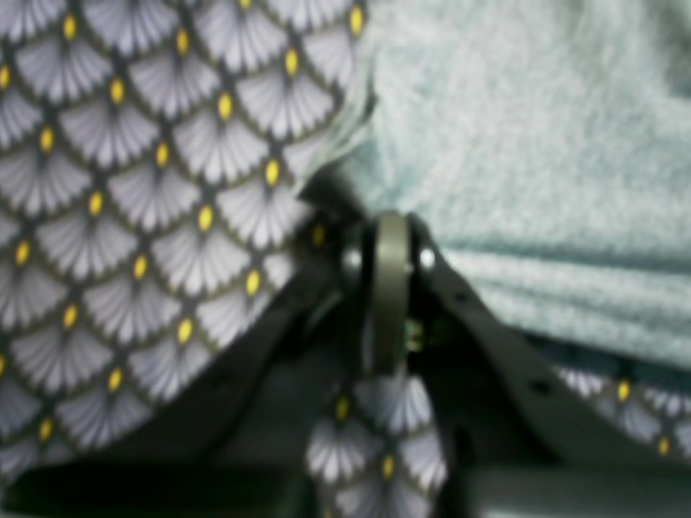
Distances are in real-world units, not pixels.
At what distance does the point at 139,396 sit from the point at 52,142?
9.6cm

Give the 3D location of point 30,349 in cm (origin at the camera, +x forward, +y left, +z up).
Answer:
(14.8, 11.2, -3.3)

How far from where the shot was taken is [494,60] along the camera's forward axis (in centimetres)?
14.9

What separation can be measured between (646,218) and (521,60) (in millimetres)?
78

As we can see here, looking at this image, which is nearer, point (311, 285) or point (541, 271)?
point (311, 285)

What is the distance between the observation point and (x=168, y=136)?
14.5 centimetres

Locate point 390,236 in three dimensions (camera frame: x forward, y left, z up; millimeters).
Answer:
(98, -12, 6)

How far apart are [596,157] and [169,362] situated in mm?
177

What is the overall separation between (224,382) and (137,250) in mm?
100

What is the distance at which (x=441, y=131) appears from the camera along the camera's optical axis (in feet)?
0.453

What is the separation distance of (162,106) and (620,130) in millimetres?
172

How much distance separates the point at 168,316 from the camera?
0.145 meters

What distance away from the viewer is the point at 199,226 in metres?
0.144

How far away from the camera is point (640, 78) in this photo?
14.2 centimetres

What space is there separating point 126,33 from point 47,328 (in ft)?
0.359

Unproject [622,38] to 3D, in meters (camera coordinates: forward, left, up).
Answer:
(0.142, -0.107, 0.085)

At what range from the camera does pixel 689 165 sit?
0.139 m

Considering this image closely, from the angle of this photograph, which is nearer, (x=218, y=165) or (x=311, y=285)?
(x=311, y=285)

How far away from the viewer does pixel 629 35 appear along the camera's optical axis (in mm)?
142

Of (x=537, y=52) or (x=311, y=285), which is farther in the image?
(x=537, y=52)

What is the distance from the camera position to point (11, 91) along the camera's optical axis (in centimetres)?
14.9
